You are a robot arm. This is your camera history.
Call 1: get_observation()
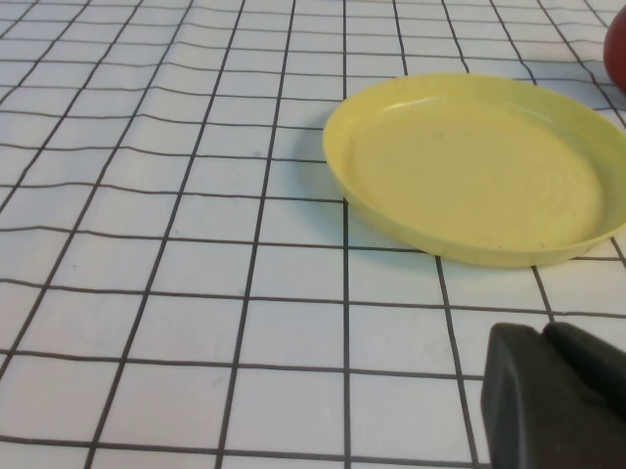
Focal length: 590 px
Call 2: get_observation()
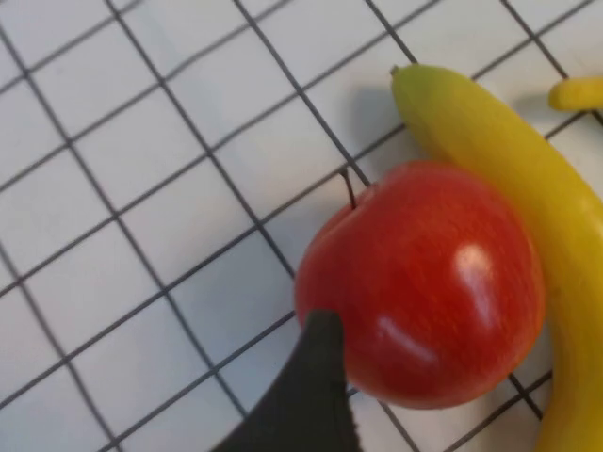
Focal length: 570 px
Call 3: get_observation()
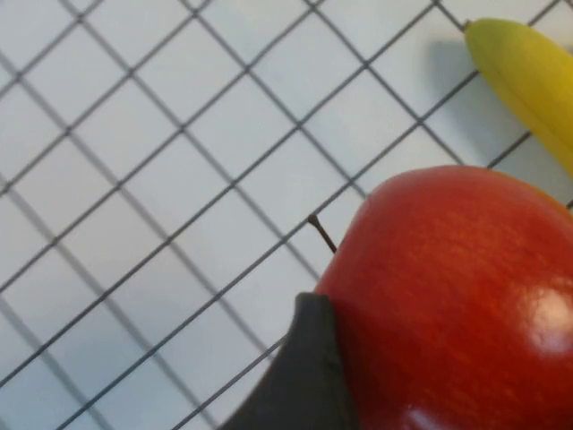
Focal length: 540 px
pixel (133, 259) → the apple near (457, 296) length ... 24.1 cm.
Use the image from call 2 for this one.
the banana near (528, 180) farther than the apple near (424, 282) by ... 5.9 cm.
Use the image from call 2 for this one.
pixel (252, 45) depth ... 25.6 cm.
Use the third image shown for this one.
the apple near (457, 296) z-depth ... 8.1 cm.
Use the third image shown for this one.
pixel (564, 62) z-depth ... 24.1 cm.
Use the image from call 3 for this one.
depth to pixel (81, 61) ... 29.9 cm.
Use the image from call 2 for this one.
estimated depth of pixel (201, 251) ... 24.3 cm.
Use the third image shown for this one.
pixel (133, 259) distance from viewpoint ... 29.6 cm.
